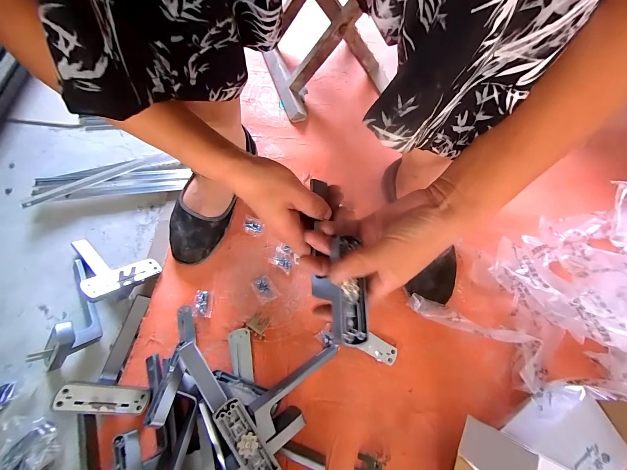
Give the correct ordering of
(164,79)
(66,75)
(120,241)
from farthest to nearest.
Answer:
1. (120,241)
2. (164,79)
3. (66,75)

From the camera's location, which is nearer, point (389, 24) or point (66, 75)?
point (66, 75)

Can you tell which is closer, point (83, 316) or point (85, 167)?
point (83, 316)

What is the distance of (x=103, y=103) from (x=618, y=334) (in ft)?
1.797

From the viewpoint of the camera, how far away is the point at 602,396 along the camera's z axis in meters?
0.330

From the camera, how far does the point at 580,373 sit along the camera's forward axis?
1.343ft

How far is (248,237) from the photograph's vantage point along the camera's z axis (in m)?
0.482

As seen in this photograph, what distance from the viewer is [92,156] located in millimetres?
551

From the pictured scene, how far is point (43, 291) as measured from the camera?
447 millimetres

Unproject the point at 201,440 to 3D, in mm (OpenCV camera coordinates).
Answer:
(-135, 249, 340)

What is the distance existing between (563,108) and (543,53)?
6.4 centimetres

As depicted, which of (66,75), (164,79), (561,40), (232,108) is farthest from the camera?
(232,108)

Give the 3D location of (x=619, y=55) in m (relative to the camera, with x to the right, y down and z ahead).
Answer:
(0.223, -0.131, 0.205)

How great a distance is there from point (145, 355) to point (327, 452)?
0.285 m

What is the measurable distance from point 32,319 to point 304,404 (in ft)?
1.431

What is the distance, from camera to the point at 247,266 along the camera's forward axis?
46.4 cm

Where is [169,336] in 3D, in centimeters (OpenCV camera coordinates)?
(-21.3, 15.0, 41.6)

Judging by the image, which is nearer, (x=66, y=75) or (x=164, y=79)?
(x=66, y=75)

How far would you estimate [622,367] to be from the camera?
35.9 cm

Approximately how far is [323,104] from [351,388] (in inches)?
21.64

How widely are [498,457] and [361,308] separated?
19.6 centimetres

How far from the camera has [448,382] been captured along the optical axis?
1.293 ft

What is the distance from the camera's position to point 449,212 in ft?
0.768
